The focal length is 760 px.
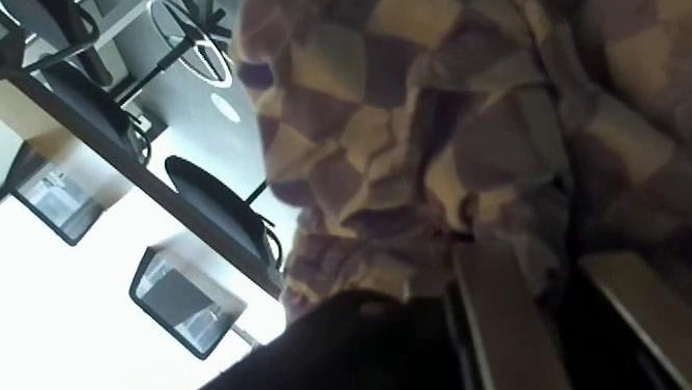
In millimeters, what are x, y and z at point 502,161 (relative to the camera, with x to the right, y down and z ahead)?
(28, -6, 133)

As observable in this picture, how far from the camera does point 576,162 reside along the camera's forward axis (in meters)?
0.137

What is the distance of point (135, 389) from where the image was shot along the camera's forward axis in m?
4.762

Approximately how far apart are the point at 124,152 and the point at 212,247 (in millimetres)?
399

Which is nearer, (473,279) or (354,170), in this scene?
(473,279)

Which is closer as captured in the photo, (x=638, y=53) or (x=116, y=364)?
(x=638, y=53)

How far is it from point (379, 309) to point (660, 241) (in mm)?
56

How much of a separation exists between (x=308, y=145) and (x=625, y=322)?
6.6 centimetres

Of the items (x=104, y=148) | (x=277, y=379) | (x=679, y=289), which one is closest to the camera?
(x=277, y=379)

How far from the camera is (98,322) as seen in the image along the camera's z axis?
4838mm

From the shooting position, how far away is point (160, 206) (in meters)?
2.277

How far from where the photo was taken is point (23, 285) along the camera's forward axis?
482.2cm

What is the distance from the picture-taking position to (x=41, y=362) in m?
4.733

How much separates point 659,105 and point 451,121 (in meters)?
0.040

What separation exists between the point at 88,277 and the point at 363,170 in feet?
16.555

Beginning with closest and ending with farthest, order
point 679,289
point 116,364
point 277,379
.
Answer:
point 277,379 < point 679,289 < point 116,364

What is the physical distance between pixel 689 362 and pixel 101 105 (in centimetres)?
282.1

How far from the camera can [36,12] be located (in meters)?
2.345

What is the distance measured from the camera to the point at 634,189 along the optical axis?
135mm

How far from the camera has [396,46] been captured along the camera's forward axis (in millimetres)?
143

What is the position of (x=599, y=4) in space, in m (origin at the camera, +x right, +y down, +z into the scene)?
(0.049, -0.037, 0.143)

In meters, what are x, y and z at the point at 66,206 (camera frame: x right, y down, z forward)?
(-1.210, 0.048, 3.349)

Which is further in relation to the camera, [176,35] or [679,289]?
[176,35]
